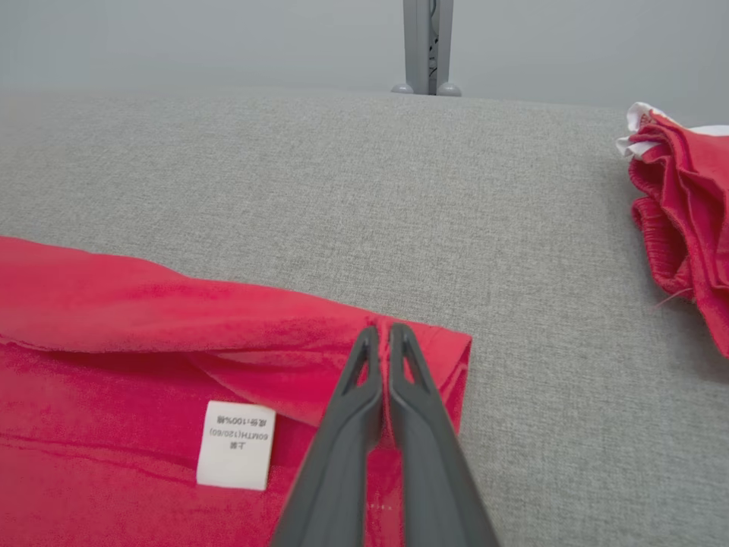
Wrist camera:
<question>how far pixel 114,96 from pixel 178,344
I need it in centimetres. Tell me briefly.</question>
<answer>Best guess: 36.3 centimeters.</answer>
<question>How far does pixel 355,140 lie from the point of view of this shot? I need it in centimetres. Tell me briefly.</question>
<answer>I'd say 28.2 centimeters.</answer>
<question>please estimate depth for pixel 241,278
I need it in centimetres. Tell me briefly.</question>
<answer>It's about 20.7 centimeters away.</answer>
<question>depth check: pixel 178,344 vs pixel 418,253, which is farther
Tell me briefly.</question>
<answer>Pixel 418,253 is farther.</answer>
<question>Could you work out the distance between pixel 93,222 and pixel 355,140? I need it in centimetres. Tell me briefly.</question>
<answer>Around 18.9 centimeters, point to point.</answer>
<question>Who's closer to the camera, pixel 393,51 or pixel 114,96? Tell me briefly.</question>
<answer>Pixel 114,96 is nearer the lens.</answer>
